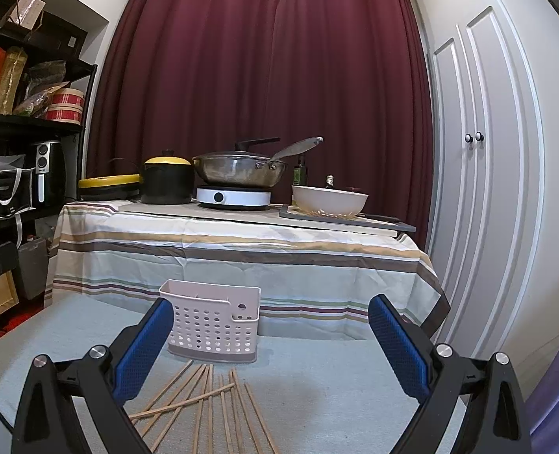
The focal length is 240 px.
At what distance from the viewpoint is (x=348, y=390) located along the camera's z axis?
1.168 ft

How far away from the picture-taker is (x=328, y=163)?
3.526 feet

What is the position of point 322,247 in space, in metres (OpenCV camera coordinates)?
(0.104, 0.050, 0.582)

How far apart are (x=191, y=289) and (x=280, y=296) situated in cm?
24.5

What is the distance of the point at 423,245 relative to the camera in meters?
0.952

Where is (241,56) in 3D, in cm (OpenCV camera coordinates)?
(-18.5, -86.6, 99.0)

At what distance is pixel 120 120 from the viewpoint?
99.7cm

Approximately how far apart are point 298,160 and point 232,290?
2.215 feet

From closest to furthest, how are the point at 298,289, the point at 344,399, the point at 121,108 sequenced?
the point at 344,399 < the point at 298,289 < the point at 121,108

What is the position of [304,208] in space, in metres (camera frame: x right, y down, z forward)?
(0.074, -0.054, 0.697)

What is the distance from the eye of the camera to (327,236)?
1.995 feet

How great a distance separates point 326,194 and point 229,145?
26.12 inches

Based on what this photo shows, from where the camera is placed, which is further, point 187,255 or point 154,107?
point 154,107

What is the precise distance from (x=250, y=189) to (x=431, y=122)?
0.863 m

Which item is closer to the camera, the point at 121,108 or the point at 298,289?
the point at 298,289

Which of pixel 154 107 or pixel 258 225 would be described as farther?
pixel 154 107

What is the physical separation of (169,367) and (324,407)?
0.968 ft

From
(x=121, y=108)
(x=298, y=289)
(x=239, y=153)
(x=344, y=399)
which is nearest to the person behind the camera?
(x=344, y=399)

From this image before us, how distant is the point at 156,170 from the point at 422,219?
42.78 inches

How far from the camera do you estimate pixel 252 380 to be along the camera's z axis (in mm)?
376

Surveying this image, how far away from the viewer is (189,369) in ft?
1.250

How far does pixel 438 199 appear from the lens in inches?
38.16

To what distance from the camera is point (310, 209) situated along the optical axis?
2.241 ft
